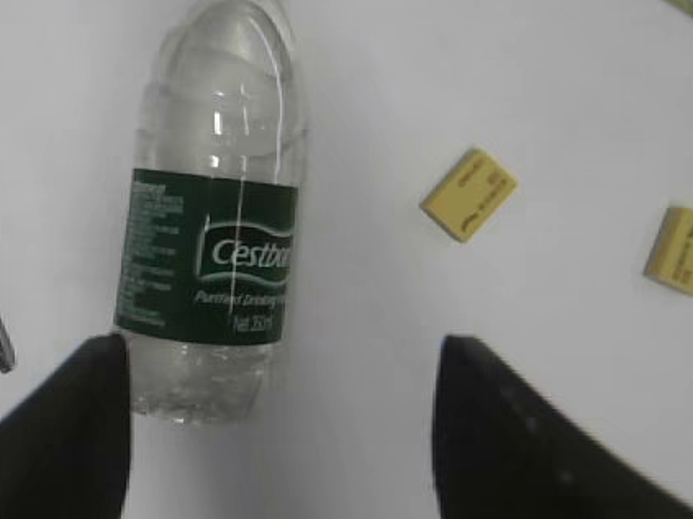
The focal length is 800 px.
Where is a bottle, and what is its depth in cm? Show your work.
Pixel: (221, 138)
Edges: (137, 155), (302, 176)
Apparent size = √((302 - 137)² + (176 - 155)²) = 166 px
Physical size ≈ 5.6 cm
Depth = focal length · physical size / apparent size = 800 · 5.6 / 166 = 27.0 cm
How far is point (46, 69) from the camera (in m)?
0.302
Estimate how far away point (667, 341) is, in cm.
32.9
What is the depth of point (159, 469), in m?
0.305
